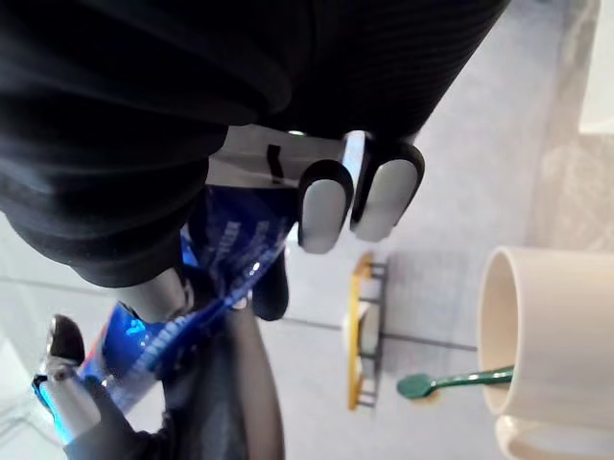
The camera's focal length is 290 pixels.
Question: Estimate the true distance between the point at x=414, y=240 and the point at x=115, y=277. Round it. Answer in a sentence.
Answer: The distance from the point at x=414, y=240 to the point at x=115, y=277 is 19 inches.

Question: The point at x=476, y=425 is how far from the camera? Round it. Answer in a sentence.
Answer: The image puts the point at x=476, y=425 at a depth of 24 inches.

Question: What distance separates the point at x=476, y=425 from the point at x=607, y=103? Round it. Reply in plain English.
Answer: Straight-line distance, the point at x=476, y=425 to the point at x=607, y=103: 26 inches.

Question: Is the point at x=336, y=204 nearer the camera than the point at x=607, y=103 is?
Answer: Yes.

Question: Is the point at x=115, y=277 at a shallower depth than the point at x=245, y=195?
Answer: Yes.

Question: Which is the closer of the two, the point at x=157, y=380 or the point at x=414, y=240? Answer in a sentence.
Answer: Comparing the point at x=157, y=380 with the point at x=414, y=240, the nearer to the camera is the point at x=157, y=380.

